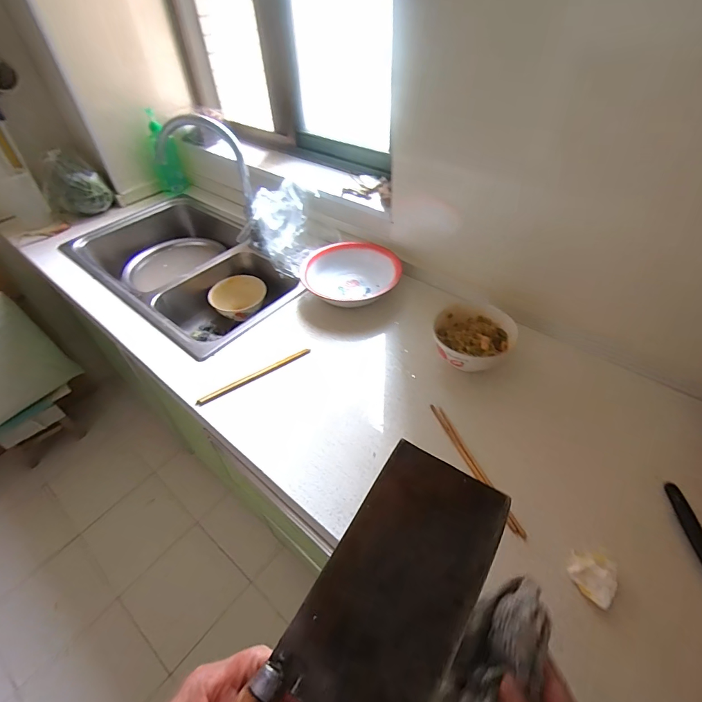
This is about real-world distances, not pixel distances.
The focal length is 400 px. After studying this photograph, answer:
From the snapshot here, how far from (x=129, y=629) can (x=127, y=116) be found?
162.7cm

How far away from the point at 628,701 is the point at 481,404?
0.423 meters

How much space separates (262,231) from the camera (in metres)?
1.025

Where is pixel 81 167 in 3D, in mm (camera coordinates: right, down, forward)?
(-868, -589, 1280)

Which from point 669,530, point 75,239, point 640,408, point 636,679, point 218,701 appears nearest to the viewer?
point 218,701

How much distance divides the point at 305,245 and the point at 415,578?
94.0 centimetres

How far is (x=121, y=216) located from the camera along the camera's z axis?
4.460 ft

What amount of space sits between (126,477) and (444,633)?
1582 mm

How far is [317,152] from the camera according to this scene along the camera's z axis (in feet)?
3.857

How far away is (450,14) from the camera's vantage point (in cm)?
118.5

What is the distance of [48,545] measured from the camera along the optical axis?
4.377 ft

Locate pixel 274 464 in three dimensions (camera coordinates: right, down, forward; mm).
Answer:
(-134, 200, 697)

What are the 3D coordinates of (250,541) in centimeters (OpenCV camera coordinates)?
(-33.8, 64.5, 134.5)

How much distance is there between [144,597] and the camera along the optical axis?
123.0 centimetres

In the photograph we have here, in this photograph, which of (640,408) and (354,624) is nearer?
(354,624)

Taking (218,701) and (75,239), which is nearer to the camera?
(218,701)

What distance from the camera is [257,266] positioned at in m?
1.156

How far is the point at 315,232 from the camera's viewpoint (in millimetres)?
1119

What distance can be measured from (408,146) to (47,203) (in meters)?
1.224

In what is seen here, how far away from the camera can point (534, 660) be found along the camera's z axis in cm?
30.1

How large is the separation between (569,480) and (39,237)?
1534 millimetres

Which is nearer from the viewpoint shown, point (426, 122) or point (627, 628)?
point (627, 628)

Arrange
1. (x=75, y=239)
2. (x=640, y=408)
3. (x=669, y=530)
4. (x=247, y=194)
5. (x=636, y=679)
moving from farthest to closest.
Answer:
1. (x=75, y=239)
2. (x=247, y=194)
3. (x=640, y=408)
4. (x=669, y=530)
5. (x=636, y=679)
